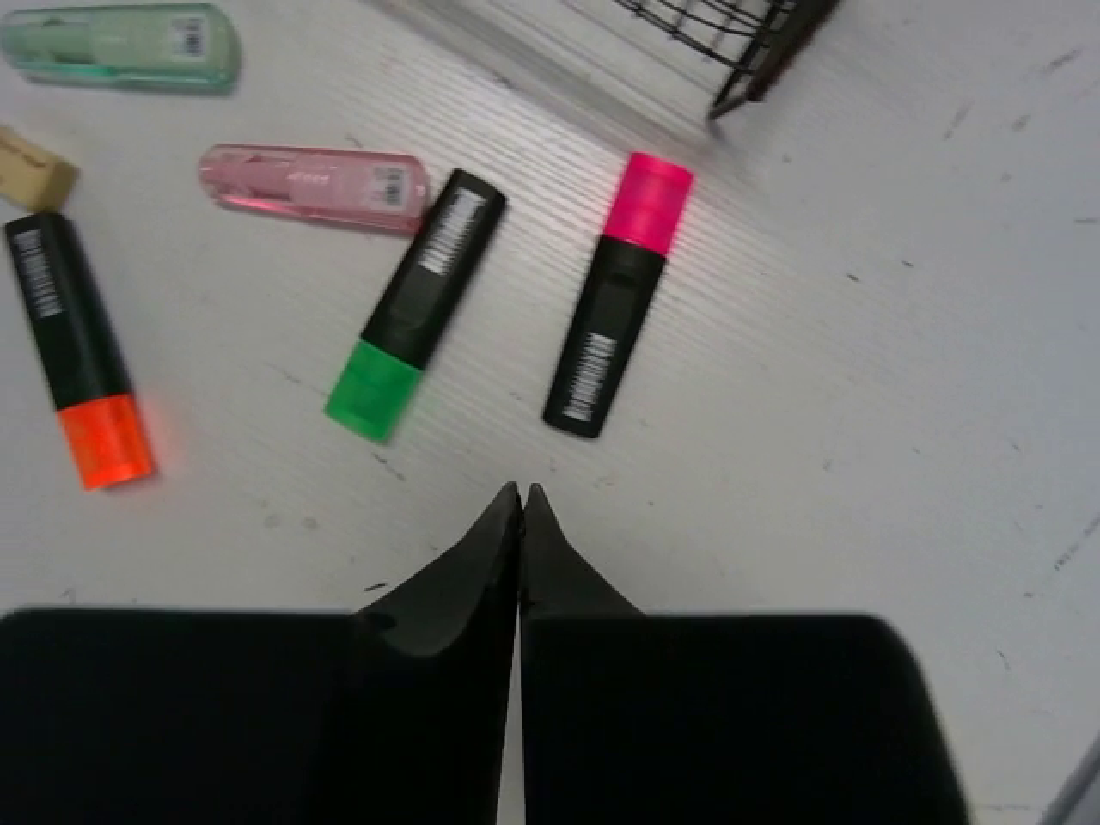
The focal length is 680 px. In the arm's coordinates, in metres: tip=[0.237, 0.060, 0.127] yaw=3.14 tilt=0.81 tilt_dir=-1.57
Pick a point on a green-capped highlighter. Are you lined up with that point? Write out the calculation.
Green-capped highlighter: at (396, 348)
Spot straight below the gripper: (535, 441)
Gap right in the picture ≈ -0.051 m
Gap up in the picture ≈ 0.036 m
Picture right, in the arm's axes = (cos(yaw), sin(yaw)) = (cos(3.14), sin(3.14)) = (-1.000, 0.002)
Picture up, in the arm's axes = (-sin(yaw), cos(yaw)) = (-0.002, -1.000)
Move = gap right * picture right + gap up * picture up = -0.051 * (-1.000, 0.002) + 0.036 * (-0.002, -1.000) = (0.051, -0.036) m
Goal = tip + move = (0.237, 0.060) + (0.051, -0.036) = (0.288, 0.024) m
Distance to move = sqrt(0.051^2 + (-0.036)^2) = 0.062 m
Lined up (within 0.02 m)? 0.062 >= 0.02, so no
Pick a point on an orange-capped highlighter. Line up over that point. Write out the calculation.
Orange-capped highlighter: at (78, 351)
Spot straight below the gripper: (535, 441)
Gap right in the picture ≈ -0.172 m
Gap up in the picture ≈ 0.035 m
Picture right, in the arm's axes = (cos(yaw), sin(yaw)) = (cos(3.14), sin(3.14)) = (-1.000, 0.002)
Picture up, in the arm's axes = (-sin(yaw), cos(yaw)) = (-0.002, -1.000)
Move = gap right * picture right + gap up * picture up = -0.172 * (-1.000, 0.002) + 0.035 * (-0.002, -1.000) = (0.172, -0.035) m
Goal = tip + move = (0.237, 0.060) + (0.172, -0.035) = (0.409, 0.025) m
Distance to move = sqrt(0.172^2 + (-0.035)^2) = 0.176 m
Lined up already (within 0.02 m)? 0.176 >= 0.02, so no
